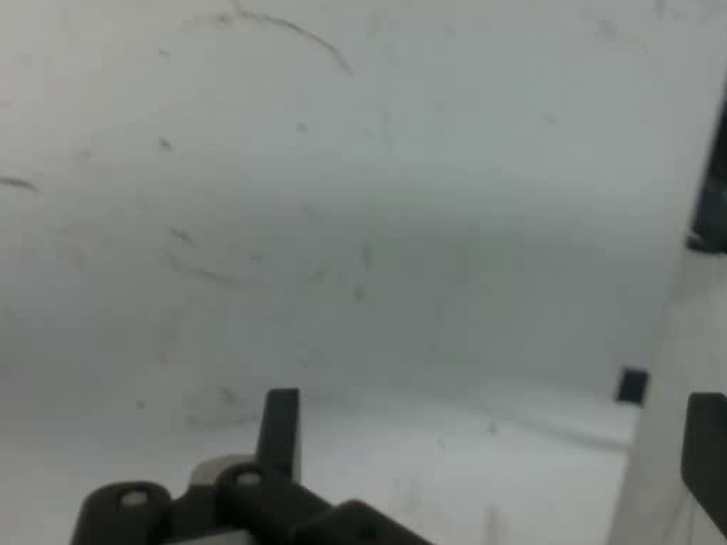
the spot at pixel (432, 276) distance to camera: 14.4 inches.
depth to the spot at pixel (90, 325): 13.8 inches.
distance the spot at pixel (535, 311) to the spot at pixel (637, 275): 1.9 inches.
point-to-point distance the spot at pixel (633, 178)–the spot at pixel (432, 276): 3.7 inches.
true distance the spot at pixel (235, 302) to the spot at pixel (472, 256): 4.0 inches.
